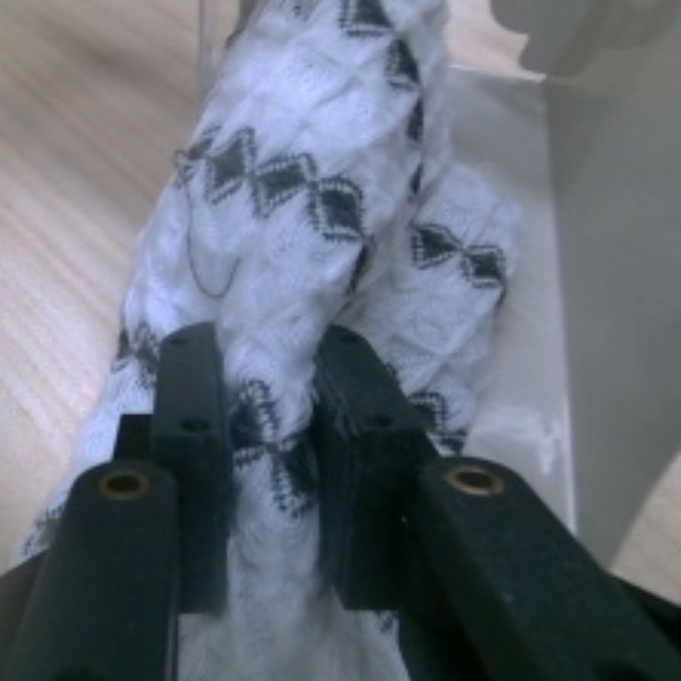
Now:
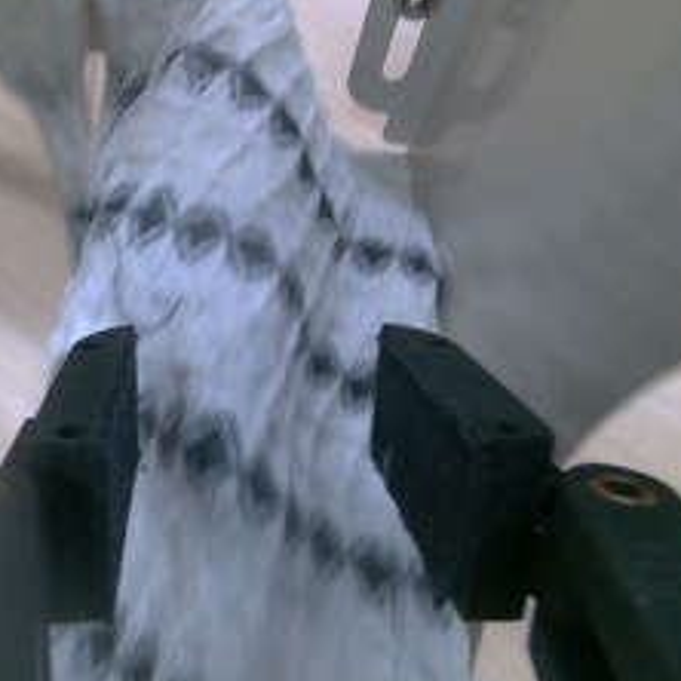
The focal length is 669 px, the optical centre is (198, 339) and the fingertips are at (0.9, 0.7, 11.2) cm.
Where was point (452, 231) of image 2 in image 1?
[577, 174]
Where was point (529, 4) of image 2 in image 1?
out of view
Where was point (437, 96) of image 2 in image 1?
[589, 17]
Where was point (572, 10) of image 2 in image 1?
out of view
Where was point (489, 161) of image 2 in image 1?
[632, 98]
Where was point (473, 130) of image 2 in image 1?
[623, 59]
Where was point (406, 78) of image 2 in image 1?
out of view
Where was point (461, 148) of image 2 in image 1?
[604, 82]
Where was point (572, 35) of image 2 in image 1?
out of view
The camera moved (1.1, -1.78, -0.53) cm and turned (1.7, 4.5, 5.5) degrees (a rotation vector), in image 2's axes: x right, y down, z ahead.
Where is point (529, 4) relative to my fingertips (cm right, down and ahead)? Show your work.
Match in image 1: out of view, so can't triangulate
Depth: about 14.5 cm
Right of the camera = (x - centre x) * depth / focal length = (529 - 198) * 14.5 / 669 = 7.2 cm
Down from the camera = (y - centre y) * depth / focal length = (4 - 339) * 14.5 / 669 = -7.3 cm
Offset = (right, down, depth) - fingertips = (7.2, -7.3, 14.5) - (0.9, 0.7, 11.2) = (6.3, -8.0, 3.3) cm
Between the fingers? no
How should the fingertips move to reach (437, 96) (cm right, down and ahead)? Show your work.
Match in image 1: (589, 17)
Lens distortion: small
Without the rotation = (589, 17) rotated by (-1.7, -4.5, -5.5) degrees = (487, 22)
Shift in y = 22 - 96 = -74 px
Pixels from centre = 22 - 339 = -317 px
Depth = (focal length * move down - pixels from centre * move ahead) / shift = (669 * (-1.78) - (-317) * (-0.53)) / (-74) = (-1190.82 - 168.01) / (-74) = -1358.83 / (-74) = 18.4 cm
Right of the camera = (x - centre x) * depth / focal length = (437 - 198) * 18.4 / 669 = 6.6 cm
Down from the camera = (y - centre y) * depth / focal length = (96 - 339) * 18.4 / 669 = -6.7 cm
Offset = (right, down, depth) - fingertips = (6.6, -6.7, 18.4) - (0.9, 0.7, 11.2) = (5.7, -7.4, 7.2) cm
Between the fingers? no
